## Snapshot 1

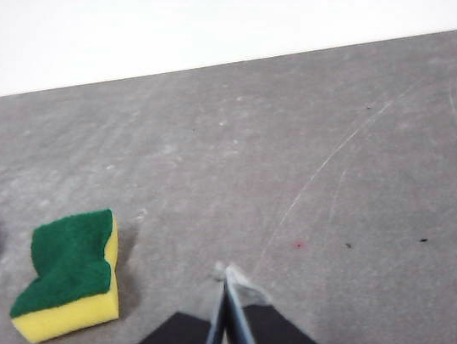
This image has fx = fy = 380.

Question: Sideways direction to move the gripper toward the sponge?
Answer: left

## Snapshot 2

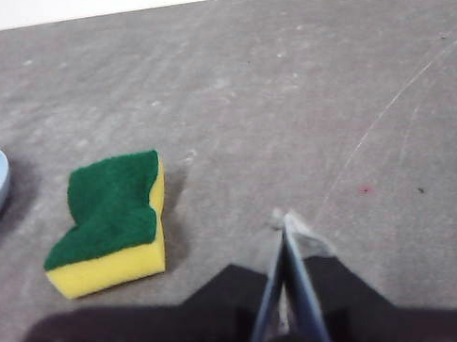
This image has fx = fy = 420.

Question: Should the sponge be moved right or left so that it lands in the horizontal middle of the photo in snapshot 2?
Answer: right

